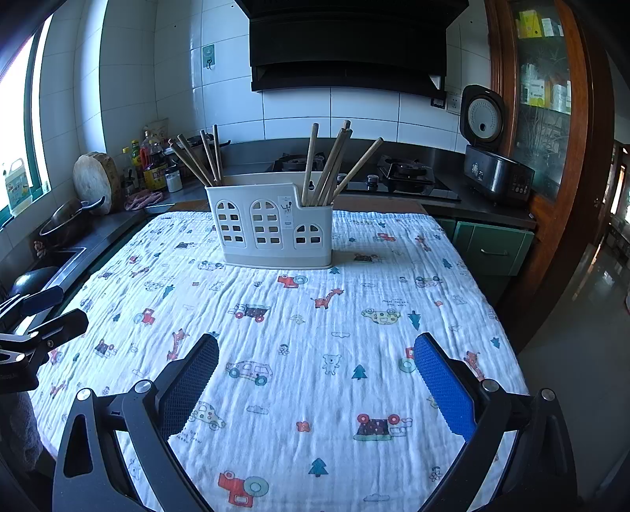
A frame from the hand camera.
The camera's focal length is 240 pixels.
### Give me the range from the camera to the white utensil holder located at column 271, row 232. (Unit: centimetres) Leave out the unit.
36.1

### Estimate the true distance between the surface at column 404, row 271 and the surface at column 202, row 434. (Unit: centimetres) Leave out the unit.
36.8

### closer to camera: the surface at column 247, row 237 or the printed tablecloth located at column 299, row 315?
printed tablecloth located at column 299, row 315

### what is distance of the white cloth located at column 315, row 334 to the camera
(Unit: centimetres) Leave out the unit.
28.7

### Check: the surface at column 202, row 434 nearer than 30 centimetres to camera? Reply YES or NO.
YES

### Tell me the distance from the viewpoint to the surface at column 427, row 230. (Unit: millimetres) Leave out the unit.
503

